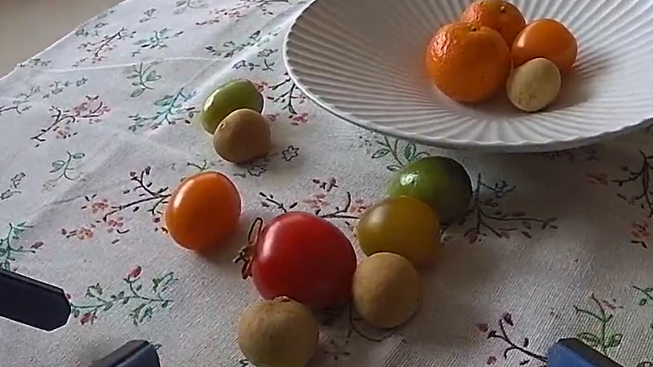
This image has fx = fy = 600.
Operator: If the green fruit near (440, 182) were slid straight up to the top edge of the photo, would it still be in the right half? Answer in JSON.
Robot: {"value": "yes"}
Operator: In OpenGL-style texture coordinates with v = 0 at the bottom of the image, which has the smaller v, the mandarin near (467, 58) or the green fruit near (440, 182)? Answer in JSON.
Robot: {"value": "the green fruit"}
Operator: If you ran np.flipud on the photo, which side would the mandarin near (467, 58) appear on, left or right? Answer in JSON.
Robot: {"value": "right"}
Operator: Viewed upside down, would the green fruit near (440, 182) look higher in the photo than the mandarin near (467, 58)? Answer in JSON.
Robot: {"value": "yes"}
